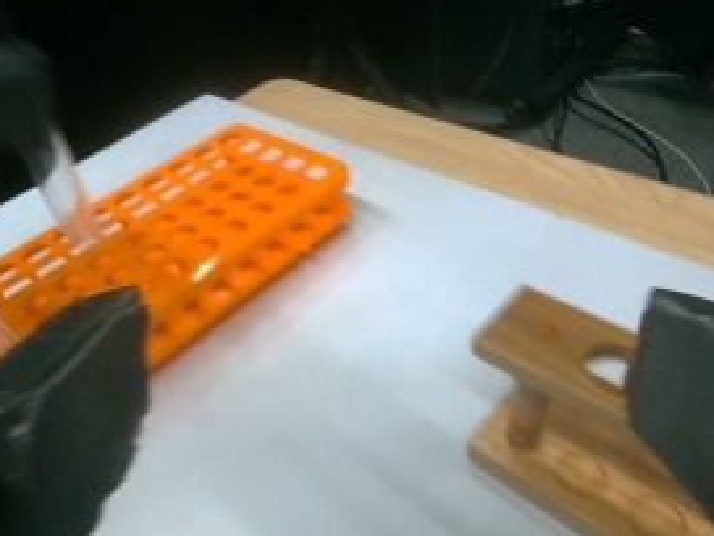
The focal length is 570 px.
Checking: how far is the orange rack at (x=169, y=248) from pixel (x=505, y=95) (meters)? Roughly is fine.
My estimate is 1.46 meters.

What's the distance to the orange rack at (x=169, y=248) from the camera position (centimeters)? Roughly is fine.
Estimated at 33 centimeters.

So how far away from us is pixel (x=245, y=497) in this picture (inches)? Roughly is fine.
I'd say 10 inches.

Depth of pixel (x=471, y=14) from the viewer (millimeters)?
Maybe 1496 millimeters.

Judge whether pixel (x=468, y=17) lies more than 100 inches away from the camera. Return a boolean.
False

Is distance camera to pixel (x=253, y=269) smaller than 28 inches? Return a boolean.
True

